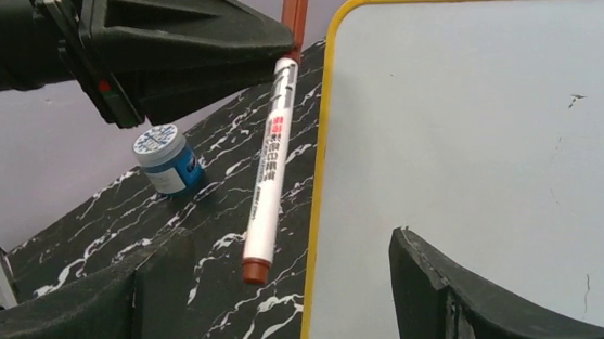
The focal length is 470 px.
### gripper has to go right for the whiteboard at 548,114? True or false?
True.

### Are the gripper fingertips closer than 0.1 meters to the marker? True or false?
True.

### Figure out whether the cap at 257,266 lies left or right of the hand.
Left.

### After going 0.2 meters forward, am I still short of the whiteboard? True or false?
False.

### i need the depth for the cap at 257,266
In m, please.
About 0.169 meters.

